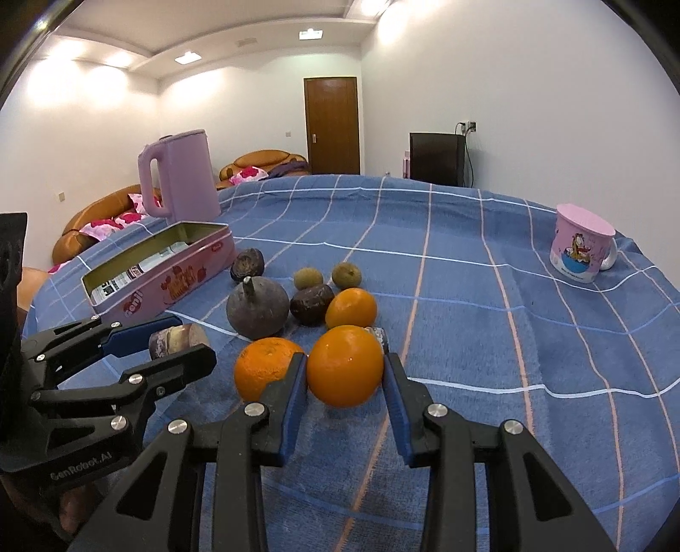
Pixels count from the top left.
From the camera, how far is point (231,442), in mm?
61 millimeters
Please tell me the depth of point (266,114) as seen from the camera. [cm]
340.5 centimeters
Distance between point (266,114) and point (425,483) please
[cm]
464.7 centimeters
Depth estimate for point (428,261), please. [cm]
29.4 centimeters
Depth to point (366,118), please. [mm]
3493 millimeters
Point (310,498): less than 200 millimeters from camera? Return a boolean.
True
